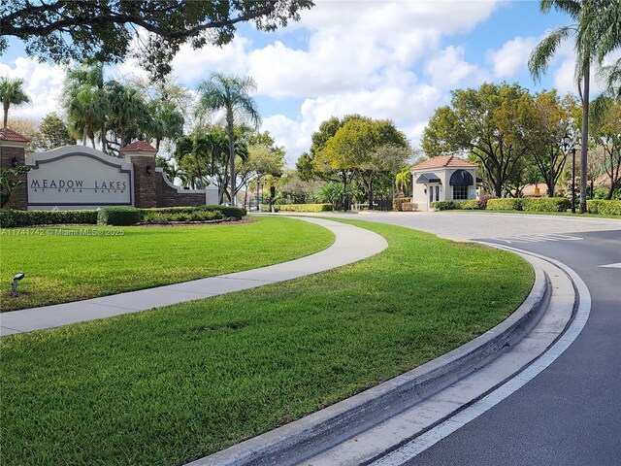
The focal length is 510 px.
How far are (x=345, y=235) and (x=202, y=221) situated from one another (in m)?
10.5

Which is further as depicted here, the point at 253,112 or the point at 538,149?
the point at 538,149

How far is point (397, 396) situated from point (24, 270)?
864 centimetres

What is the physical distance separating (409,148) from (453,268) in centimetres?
4876

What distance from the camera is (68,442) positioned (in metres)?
3.13

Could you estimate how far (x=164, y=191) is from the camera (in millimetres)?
31562

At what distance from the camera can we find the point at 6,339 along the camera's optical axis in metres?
5.47

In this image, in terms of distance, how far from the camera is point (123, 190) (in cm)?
2923

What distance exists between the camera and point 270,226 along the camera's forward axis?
78.5 feet

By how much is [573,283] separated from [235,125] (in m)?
33.3

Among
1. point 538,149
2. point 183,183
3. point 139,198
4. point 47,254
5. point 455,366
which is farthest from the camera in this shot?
point 183,183

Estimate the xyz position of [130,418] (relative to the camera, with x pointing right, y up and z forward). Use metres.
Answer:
(-1.22, -1.26, 3.42)

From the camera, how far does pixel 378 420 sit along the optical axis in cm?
379

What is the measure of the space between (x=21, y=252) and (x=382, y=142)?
47488mm

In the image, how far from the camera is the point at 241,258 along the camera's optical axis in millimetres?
12141

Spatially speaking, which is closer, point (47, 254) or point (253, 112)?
point (47, 254)

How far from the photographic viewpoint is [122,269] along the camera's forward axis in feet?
33.6

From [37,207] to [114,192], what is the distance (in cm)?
415

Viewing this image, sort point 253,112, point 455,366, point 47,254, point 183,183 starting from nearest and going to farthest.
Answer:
point 455,366 → point 47,254 → point 253,112 → point 183,183

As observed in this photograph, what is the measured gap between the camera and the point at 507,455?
10.6 feet

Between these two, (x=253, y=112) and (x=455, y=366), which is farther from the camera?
(x=253, y=112)

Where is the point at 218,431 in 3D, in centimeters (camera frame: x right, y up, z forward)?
(-60, -130, 330)

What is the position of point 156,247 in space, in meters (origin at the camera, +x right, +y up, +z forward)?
(-4.34, -0.40, 14.25)
